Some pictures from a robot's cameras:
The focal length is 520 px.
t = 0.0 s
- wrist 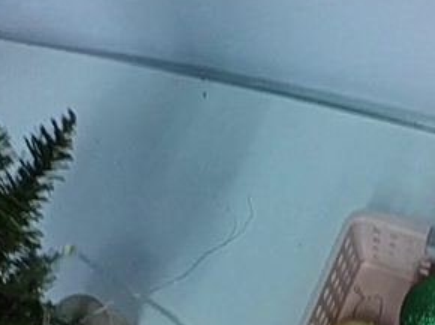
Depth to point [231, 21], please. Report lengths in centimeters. Somewhere near 55.4 cm.
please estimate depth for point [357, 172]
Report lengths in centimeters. That's 49.9 cm.
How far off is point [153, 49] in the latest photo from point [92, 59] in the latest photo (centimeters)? ~9.9 cm
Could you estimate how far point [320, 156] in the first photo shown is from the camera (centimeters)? I'd say 52.2 cm.
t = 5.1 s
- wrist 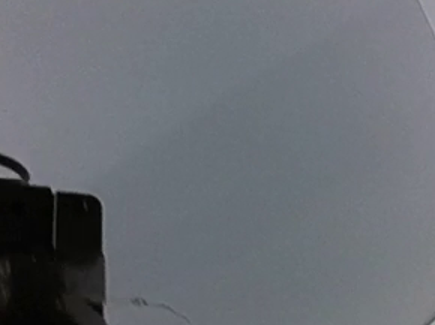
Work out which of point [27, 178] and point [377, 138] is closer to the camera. The nearer one is point [27, 178].
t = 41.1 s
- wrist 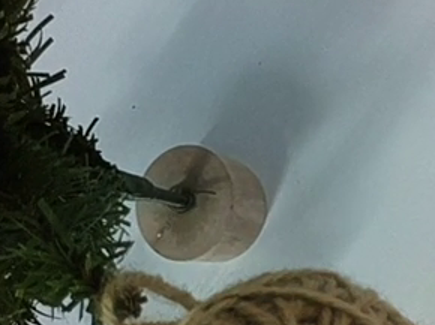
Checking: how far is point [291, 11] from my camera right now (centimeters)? Around 37.0 cm.
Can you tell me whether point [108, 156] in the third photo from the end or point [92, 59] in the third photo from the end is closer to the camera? Point [108, 156] in the third photo from the end, it seems.
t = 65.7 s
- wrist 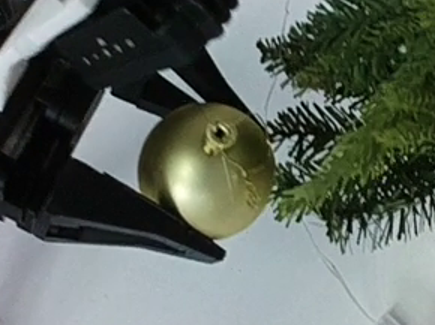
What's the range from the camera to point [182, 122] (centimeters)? 19.8 cm from the camera.
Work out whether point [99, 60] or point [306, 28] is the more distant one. The more distant is point [306, 28].
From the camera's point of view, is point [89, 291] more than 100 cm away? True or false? false
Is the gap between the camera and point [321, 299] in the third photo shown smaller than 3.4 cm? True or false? false
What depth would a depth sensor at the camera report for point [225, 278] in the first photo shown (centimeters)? It's about 48.0 cm away.
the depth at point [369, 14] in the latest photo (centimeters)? Approximately 19.6 cm.
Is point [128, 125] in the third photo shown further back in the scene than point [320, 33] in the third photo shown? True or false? true
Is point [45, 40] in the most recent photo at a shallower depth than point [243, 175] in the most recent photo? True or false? true
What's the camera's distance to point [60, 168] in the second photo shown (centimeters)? That's 60.7 cm.
